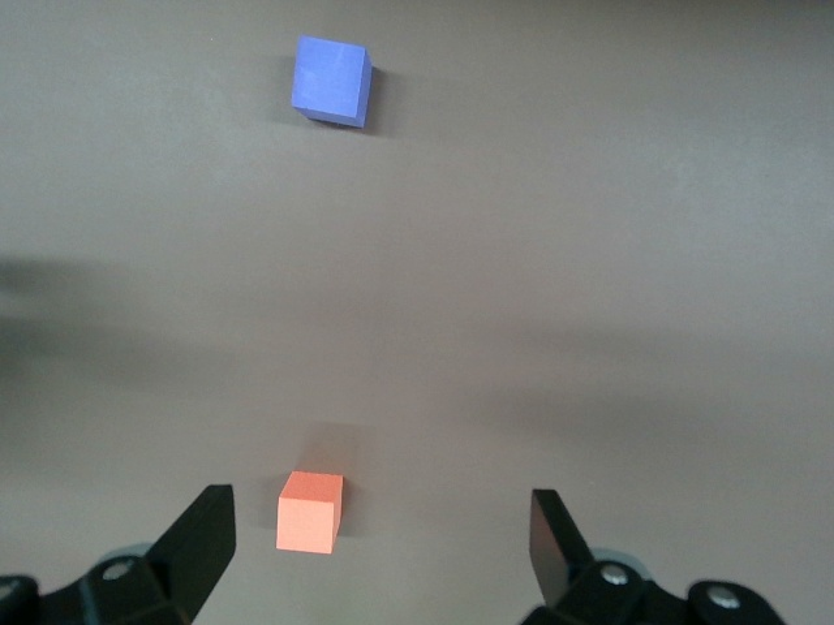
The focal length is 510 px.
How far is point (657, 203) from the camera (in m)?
0.526
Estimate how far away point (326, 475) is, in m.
0.592
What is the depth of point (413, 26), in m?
0.491
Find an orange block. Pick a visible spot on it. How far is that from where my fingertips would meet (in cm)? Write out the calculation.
Where the fingertips would meet: pixel (387, 498), depth ≈ 16.4 cm
Orange block: pixel (312, 512), depth ≈ 53.9 cm
Forward = object depth − fingertip depth = 53.9 − 16.4 = 37.5 cm
Right of the fingertips ≈ -10.5 cm
Down from the fingertips ≈ 15.3 cm
Distance = √(forward² + right² + down²) = √(37.5² + (-10.5)² + 15.3²) = 41.8 cm
